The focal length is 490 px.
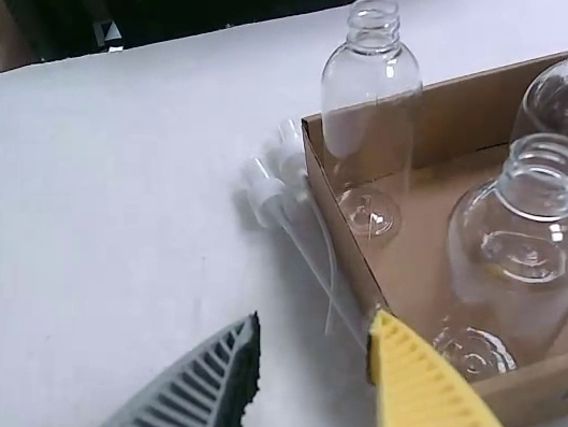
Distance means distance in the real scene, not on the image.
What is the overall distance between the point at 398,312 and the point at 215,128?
147 mm

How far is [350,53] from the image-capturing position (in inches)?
7.09

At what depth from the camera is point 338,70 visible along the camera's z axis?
0.606 feet

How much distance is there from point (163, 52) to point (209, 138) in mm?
91

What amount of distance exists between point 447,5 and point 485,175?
0.170 meters

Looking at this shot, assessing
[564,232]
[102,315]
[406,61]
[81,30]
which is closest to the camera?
[564,232]

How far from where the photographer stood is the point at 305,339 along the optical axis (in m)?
0.198

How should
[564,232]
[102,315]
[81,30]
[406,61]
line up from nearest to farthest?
1. [564,232]
2. [406,61]
3. [102,315]
4. [81,30]

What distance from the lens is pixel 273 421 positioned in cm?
18.2

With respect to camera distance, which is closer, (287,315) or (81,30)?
(287,315)

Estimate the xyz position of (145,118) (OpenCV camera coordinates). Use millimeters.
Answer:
(-82, -56, 291)

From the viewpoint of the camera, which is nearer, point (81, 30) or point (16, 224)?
point (16, 224)

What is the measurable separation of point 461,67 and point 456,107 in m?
0.085

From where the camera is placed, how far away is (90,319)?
213mm

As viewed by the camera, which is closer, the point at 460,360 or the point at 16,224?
the point at 460,360

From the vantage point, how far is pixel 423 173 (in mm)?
255

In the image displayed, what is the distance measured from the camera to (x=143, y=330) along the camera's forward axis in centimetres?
20.8

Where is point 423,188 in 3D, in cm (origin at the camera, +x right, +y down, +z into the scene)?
(7.0, -1.2, 24.7)

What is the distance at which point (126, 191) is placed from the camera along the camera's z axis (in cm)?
25.8

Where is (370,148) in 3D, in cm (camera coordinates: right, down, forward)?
(3.6, -2.7, 20.4)

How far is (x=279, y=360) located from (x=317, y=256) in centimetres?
5.1

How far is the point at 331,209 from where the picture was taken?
0.210 metres

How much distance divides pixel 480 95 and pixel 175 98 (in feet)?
0.566
